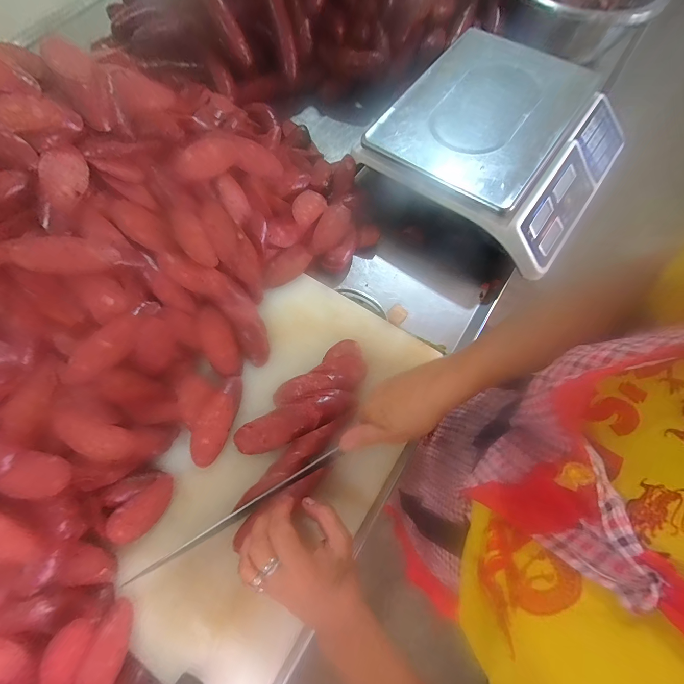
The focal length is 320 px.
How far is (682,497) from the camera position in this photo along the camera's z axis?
153 millimetres

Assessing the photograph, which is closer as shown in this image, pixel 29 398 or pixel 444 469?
pixel 29 398

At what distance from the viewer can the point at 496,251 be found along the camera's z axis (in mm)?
472

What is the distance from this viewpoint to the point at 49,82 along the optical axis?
329mm

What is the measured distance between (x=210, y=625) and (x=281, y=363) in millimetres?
281

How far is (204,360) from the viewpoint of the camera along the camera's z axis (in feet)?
1.310

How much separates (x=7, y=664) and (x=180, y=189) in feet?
1.567

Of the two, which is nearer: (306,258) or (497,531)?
(497,531)

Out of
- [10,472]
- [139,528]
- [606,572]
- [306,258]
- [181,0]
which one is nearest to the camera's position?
[606,572]

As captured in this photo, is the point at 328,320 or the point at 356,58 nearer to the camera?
the point at 328,320

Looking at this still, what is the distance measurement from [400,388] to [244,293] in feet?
0.780

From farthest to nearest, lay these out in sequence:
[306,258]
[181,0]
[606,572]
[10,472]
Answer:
[181,0] > [306,258] > [10,472] > [606,572]

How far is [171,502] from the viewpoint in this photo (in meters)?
0.364

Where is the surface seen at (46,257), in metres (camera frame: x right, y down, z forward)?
(-0.284, -0.082, 0.306)

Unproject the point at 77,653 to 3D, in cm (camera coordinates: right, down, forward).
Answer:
(-24.5, 28.9, 29.5)

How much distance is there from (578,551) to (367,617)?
21.6 centimetres

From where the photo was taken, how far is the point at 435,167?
1.410ft

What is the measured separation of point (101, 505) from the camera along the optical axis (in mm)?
338

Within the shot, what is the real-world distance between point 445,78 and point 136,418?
639 mm

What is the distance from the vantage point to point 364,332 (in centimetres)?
42.1

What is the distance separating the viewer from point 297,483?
326 mm

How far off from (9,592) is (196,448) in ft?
0.614

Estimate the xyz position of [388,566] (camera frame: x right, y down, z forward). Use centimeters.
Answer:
(15.2, 73.1, 103.8)
